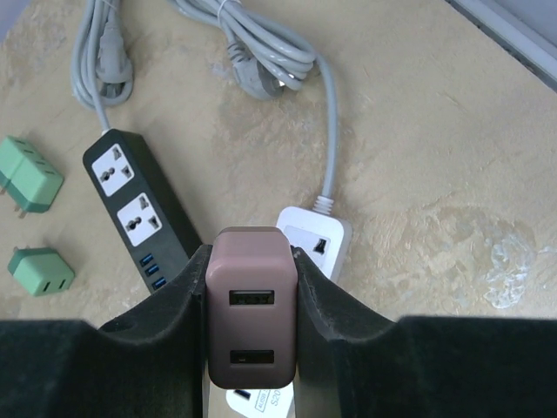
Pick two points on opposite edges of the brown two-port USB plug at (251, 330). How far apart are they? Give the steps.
Physical span ≈ 4.9 cm
Endpoints: (251, 227), (251, 388)
Span in the image = 388 − 227 = 161 px
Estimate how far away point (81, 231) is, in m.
0.384
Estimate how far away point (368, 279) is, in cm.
27.7
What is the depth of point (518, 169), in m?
0.245
